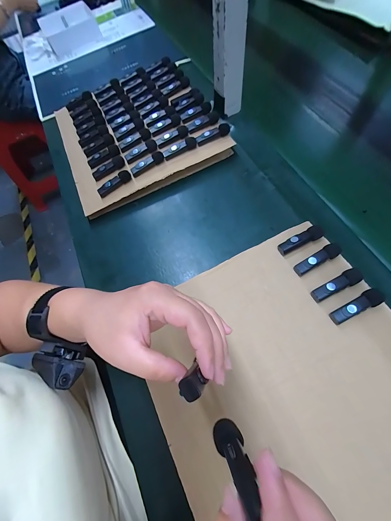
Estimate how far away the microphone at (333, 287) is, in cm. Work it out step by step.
Edges: (311, 296), (360, 272)
Actual size across the line of sight ≈ 6.7 cm
Apparent size = √((360 − 311)² + (296 − 272)²) = 55 px
Focal length ≈ 240 px
Depth = focal length × actual size / apparent size = 240 × 6.7 / 55 = 29.2 cm
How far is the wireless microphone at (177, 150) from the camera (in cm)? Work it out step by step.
Edges: (163, 155), (196, 140)
Actual size across the line of sight ≈ 6.5 cm
Apparent size = √((196 − 163)² + (155 − 140)²) = 36 px
Depth = focal length × actual size / apparent size = 240 × 6.5 / 36 = 43.3 cm
